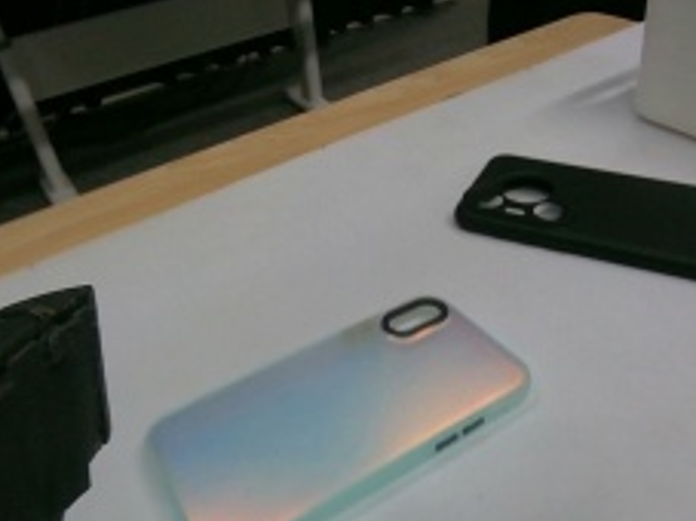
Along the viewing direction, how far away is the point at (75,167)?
Approx. 1.847 m.
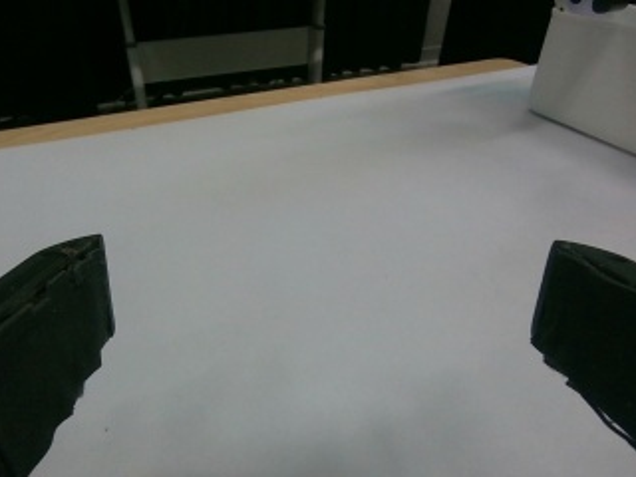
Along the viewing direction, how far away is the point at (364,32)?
Approx. 2.378 m.
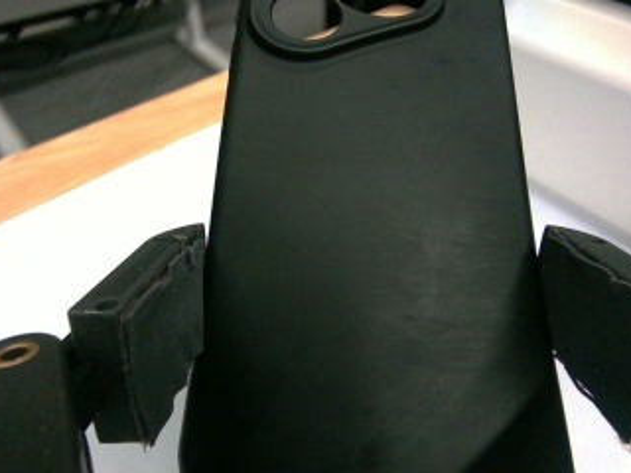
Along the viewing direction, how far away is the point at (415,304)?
Approx. 0.094 m.
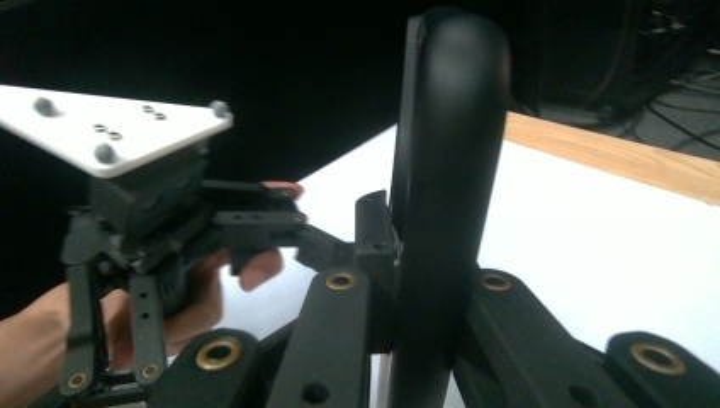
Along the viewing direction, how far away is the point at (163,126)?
Approx. 0.167 m.
